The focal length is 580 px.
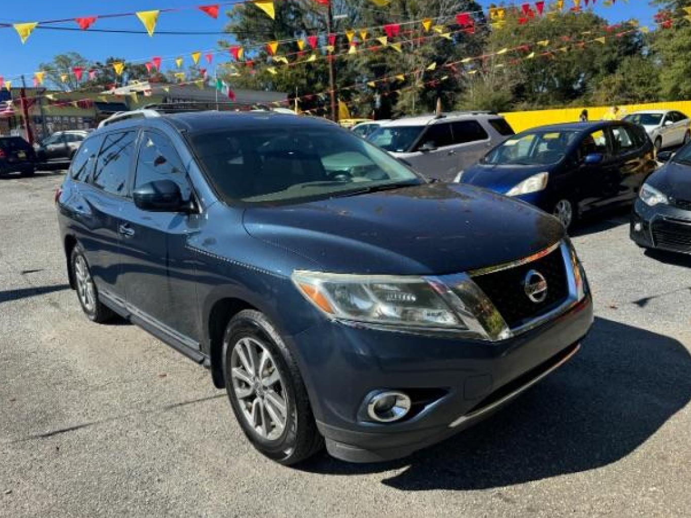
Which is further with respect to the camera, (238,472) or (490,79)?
(490,79)

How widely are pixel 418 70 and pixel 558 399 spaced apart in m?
47.8

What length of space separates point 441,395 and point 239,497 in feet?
3.57

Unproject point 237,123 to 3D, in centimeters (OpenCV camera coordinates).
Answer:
(-72, -91, 392)

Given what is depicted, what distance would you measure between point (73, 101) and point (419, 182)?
132 feet

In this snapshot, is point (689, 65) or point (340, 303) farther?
point (689, 65)

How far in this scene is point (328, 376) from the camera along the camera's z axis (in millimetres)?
2443

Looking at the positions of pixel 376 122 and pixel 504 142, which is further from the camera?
pixel 376 122

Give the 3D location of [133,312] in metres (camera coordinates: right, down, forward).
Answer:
(-1.52, 0.38, 4.19)

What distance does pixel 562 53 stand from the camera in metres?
48.3

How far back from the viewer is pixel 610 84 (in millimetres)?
45352

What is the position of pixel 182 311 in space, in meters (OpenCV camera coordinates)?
(-0.97, 0.31, 3.46)

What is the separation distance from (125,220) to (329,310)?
213cm

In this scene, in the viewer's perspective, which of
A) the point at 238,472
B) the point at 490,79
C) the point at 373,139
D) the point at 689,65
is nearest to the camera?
the point at 238,472

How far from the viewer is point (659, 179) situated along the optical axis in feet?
21.2

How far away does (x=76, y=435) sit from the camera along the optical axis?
11.1ft

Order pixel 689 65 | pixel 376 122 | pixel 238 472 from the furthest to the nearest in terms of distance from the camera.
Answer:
pixel 689 65 → pixel 376 122 → pixel 238 472

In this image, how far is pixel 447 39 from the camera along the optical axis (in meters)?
49.1

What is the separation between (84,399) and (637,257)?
19.1ft

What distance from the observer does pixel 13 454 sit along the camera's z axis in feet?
10.5

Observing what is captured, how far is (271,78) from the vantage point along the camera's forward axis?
55182mm

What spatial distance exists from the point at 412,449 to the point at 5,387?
3.08m

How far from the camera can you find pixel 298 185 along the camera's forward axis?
139 inches
